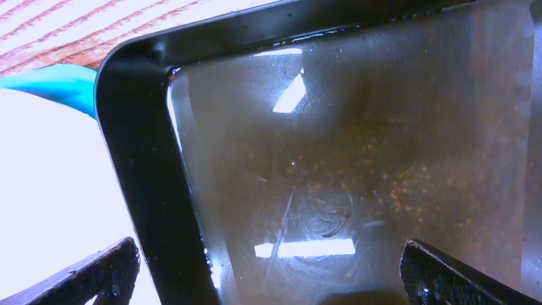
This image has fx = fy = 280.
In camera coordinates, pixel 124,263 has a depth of 87 mm.
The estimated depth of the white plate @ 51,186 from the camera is 177 mm.
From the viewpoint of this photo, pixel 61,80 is 144 mm away.
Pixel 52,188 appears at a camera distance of 177 mm.
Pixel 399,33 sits 115 mm from the camera.
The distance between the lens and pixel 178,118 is 147 mm.
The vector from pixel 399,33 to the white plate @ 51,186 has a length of 219 mm.
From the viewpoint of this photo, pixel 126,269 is 88 mm away.
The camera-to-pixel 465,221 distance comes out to 130 mm.
